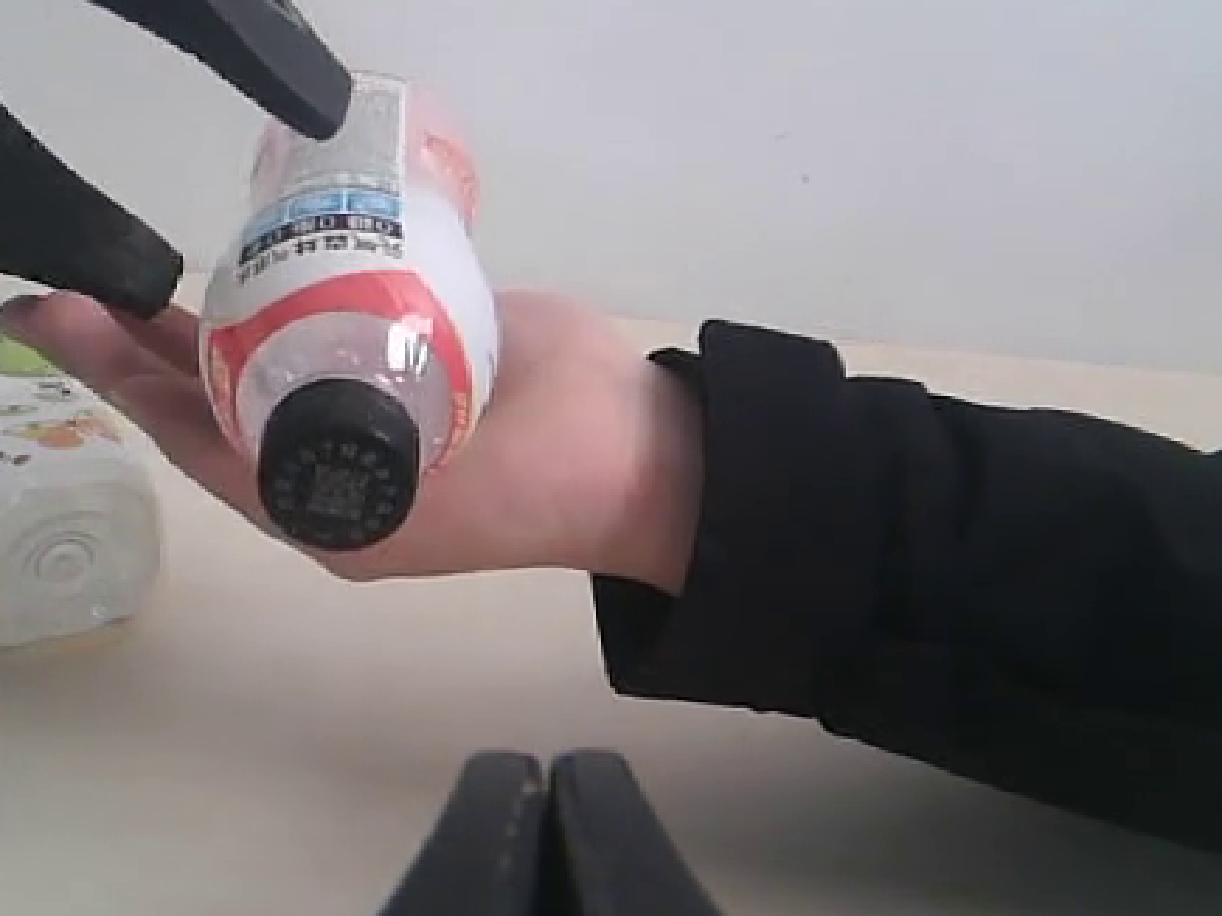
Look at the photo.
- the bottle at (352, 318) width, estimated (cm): 5
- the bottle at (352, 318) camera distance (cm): 23
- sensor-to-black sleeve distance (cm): 29
